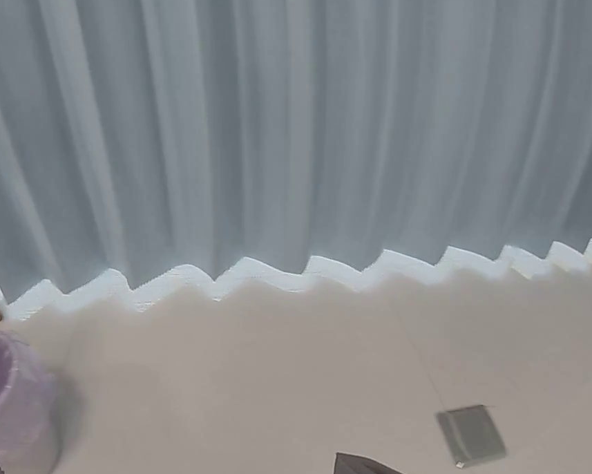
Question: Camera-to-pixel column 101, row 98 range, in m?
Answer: 0.617

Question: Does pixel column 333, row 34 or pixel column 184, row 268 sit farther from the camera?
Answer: pixel column 184, row 268

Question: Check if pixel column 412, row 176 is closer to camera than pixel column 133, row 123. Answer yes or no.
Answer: No

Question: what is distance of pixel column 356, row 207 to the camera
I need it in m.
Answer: 0.927

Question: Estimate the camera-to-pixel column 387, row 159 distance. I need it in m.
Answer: 0.846

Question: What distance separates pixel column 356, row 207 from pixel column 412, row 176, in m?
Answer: 0.162

